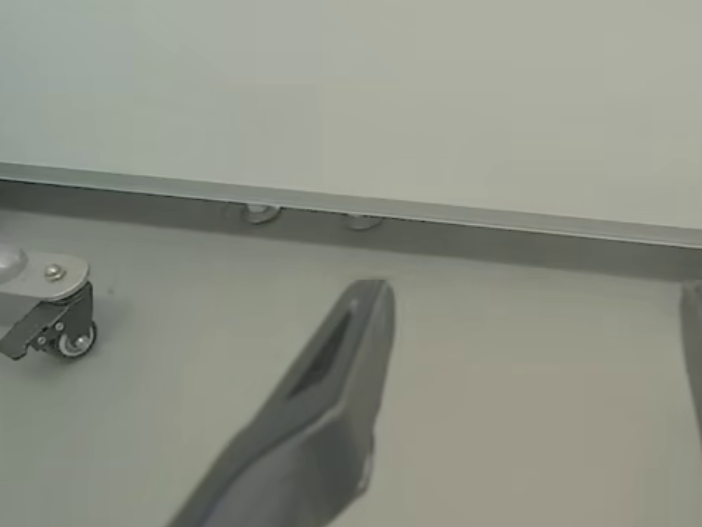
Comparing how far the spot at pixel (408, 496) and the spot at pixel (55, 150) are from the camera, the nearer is the spot at pixel (408, 496).
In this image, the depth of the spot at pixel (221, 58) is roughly 0.56 m.
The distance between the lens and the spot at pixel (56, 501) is 0.56 m.
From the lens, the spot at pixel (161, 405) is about 0.60 m away.
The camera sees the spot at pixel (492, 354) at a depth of 0.57 m.
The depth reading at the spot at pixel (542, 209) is 0.56 m.
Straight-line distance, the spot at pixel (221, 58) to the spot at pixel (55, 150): 0.22 m.
